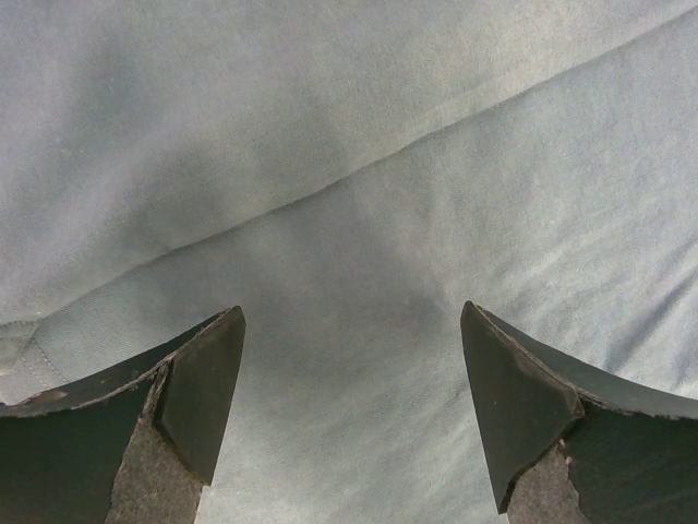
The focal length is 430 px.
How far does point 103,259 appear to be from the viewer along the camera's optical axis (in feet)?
0.492

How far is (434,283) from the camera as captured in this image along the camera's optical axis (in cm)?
16.4

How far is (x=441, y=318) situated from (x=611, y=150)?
0.293ft

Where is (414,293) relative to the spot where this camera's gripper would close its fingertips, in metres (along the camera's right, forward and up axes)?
(0.025, 0.015, 0.007)

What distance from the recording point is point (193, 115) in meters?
0.141

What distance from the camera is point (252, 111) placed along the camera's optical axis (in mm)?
143

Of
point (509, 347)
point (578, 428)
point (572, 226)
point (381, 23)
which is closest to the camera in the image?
point (578, 428)

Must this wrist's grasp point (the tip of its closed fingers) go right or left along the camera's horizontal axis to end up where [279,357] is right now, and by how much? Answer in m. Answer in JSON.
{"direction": "left", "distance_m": 0.028}

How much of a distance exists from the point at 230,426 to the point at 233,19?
0.486 ft

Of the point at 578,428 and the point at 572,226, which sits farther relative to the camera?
the point at 572,226

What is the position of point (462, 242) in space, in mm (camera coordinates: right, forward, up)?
(41, 161, 8)

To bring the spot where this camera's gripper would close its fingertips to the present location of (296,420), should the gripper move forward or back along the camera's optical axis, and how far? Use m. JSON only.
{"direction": "forward", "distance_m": 0.024}

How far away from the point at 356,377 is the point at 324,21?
0.129 meters

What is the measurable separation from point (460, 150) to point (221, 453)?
15.1 cm

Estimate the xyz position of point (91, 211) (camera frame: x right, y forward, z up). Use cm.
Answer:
(-9.1, 14.6, 1.8)

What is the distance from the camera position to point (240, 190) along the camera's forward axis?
149 millimetres

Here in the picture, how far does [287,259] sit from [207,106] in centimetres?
5.8

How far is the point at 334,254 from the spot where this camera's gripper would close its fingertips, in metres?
0.024

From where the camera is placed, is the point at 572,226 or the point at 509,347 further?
the point at 572,226

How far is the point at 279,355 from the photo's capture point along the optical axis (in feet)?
0.543

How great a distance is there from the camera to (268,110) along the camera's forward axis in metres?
0.143

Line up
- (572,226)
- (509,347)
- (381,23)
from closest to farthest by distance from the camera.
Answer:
(509,347)
(381,23)
(572,226)

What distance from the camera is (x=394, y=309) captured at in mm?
165

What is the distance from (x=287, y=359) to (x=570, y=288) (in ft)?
0.381

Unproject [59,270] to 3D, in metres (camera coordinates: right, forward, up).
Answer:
(-0.105, 0.150, -0.002)

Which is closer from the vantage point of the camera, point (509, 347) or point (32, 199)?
point (509, 347)

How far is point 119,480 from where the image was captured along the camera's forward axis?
7.2 cm
